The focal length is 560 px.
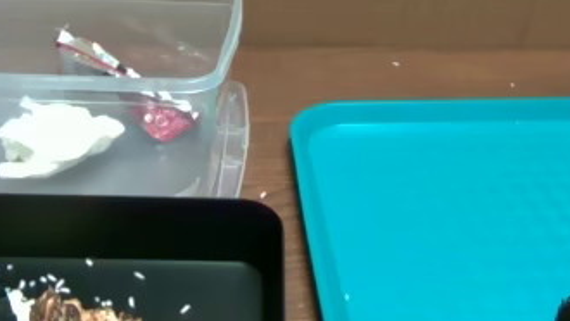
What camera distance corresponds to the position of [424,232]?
1.198ft

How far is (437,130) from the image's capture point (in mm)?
471

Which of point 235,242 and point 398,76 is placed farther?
point 398,76

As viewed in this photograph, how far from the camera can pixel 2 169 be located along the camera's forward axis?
0.362 m

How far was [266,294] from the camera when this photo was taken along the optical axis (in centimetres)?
31.4

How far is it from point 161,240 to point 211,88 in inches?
3.67

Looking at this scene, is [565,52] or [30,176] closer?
[30,176]

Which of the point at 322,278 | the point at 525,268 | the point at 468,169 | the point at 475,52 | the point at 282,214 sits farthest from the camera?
the point at 475,52

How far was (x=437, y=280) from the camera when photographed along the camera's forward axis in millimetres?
332

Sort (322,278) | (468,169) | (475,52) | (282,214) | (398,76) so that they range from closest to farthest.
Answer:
(322,278)
(282,214)
(468,169)
(398,76)
(475,52)

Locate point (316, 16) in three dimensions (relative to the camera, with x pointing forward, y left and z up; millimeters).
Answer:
(585, -34, 153)

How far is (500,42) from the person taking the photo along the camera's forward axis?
619 millimetres

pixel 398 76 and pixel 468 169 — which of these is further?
pixel 398 76

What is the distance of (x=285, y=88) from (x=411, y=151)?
0.459 ft

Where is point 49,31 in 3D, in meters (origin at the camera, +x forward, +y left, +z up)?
(0.470, 0.201, 0.110)

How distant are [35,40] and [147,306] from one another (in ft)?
0.933

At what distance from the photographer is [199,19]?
45.6 centimetres

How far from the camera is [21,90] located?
1.002 ft

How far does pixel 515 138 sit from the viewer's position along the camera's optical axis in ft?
1.523

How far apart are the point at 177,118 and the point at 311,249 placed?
108 mm

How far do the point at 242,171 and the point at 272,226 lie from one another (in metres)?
0.091

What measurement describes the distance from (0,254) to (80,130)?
3.32 inches

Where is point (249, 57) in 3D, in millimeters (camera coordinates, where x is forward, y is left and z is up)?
(574, 37, 106)
